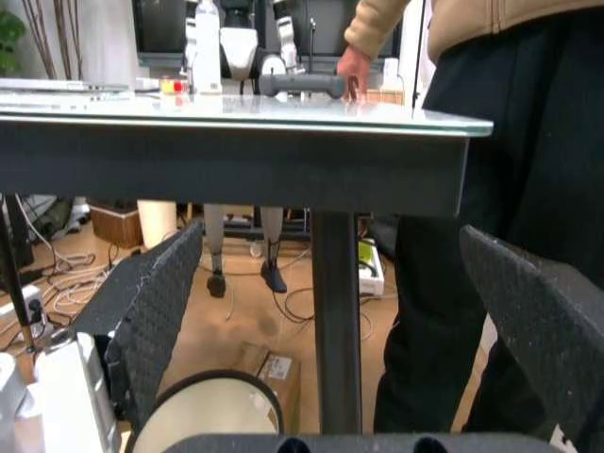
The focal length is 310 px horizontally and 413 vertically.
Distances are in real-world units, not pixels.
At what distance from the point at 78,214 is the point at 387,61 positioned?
229.8cm

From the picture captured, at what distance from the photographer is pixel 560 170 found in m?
0.381

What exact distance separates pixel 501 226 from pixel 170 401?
55.9 centimetres

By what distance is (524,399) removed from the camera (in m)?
0.533

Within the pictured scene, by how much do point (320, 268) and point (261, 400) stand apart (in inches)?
12.13

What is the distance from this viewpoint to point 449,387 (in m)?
0.520

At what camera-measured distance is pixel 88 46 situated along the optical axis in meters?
2.398

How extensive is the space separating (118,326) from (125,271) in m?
0.021

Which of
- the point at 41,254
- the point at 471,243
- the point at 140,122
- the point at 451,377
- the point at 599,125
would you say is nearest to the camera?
the point at 471,243

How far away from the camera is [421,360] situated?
0.516 meters

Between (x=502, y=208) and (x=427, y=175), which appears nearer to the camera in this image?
(x=427, y=175)

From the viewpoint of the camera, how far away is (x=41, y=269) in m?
1.629

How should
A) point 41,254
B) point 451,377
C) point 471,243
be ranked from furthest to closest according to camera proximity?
point 41,254, point 451,377, point 471,243

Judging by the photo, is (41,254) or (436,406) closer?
(436,406)

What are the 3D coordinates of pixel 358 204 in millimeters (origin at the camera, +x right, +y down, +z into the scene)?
(37, -10, 191)

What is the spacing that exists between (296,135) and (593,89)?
0.394 m

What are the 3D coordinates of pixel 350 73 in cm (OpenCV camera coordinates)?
(13.1, -29.2, 78.1)

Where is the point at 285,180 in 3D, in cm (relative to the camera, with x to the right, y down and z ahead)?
(-0.8, -2.0, 18.5)

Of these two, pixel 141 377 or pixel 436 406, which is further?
pixel 436 406

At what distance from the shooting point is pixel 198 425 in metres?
0.503

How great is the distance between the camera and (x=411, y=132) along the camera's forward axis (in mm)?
167

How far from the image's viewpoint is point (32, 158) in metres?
0.191

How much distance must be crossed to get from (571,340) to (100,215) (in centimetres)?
225.1
